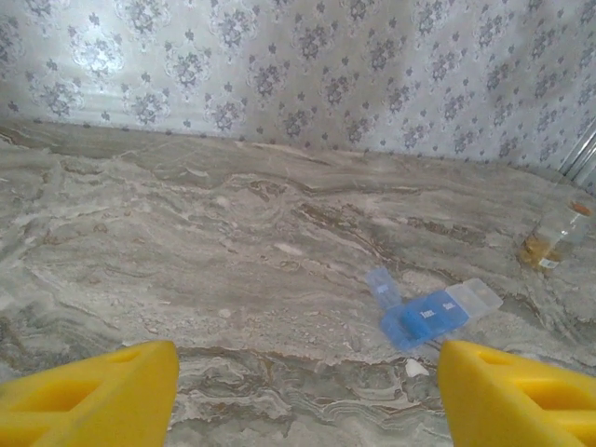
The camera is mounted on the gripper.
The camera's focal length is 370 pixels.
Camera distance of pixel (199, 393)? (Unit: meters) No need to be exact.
Roughly 0.27 m.
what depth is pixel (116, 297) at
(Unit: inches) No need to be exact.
Roughly 13 in.
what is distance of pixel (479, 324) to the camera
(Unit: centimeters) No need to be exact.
Roughly 39 cm.
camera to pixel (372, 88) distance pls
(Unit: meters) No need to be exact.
Roughly 0.61 m.
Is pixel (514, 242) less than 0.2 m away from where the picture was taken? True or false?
False.
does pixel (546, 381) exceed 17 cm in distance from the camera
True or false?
False.
